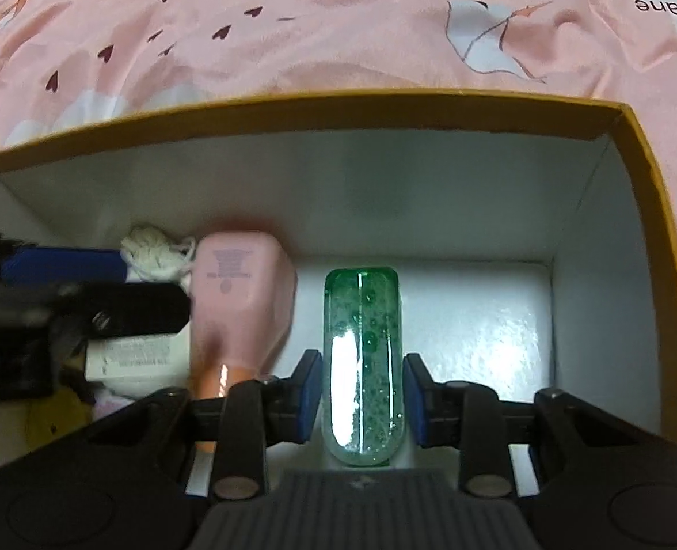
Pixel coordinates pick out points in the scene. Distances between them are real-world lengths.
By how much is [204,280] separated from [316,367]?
8.9 centimetres

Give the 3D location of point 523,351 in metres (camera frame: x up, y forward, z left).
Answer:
(-0.037, 0.188, -0.087)

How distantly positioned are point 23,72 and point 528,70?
367 mm

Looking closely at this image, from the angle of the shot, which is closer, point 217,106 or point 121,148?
point 217,106

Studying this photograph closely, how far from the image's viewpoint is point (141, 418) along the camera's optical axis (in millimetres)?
78

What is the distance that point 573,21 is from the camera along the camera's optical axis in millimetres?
219

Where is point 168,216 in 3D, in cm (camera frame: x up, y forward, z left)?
(2.8, 20.3, 8.5)

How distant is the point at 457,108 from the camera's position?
11.8cm

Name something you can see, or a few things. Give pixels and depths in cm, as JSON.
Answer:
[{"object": "green glitter bottle", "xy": [362, 363], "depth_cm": 14.3}]

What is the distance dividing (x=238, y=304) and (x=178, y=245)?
6.2 centimetres

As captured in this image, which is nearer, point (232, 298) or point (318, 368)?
point (318, 368)

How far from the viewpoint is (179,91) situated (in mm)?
217

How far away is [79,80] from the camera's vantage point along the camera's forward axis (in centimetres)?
23.5

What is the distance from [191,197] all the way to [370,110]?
9.7cm

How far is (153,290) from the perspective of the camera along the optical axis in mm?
130

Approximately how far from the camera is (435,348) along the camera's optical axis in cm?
19.7

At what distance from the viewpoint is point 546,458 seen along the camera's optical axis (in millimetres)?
69

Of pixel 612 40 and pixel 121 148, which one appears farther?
pixel 612 40
